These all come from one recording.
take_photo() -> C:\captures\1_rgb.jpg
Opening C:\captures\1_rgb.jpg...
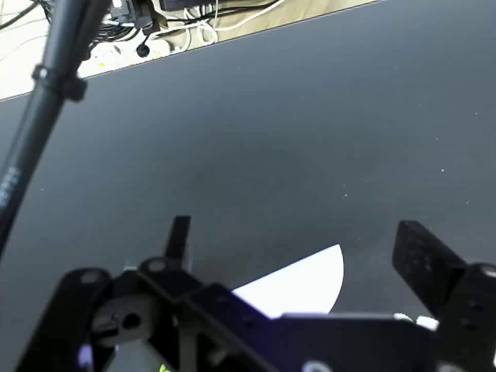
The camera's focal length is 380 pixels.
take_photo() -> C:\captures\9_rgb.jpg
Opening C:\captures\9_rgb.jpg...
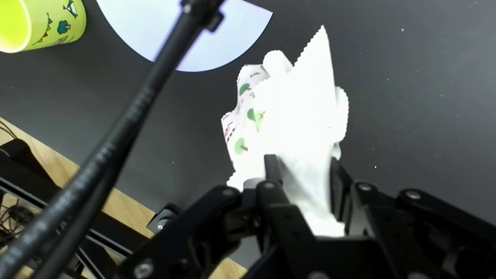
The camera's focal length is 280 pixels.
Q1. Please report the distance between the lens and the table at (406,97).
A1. 37.9cm

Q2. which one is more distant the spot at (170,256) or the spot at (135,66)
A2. the spot at (135,66)

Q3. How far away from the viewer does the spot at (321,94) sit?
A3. 16.8cm

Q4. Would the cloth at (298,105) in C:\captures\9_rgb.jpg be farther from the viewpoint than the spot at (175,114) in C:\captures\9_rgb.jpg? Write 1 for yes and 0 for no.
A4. 0

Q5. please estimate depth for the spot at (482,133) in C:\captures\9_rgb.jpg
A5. 38.3cm

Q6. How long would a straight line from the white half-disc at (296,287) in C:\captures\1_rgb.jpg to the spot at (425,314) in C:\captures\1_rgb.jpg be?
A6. 19.9cm

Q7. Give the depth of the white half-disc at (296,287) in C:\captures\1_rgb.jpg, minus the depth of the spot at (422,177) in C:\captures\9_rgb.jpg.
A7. 11.1cm

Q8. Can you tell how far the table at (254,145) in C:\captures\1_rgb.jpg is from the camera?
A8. 46.4cm

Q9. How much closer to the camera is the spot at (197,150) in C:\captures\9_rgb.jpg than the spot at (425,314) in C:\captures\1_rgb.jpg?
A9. 9.1cm

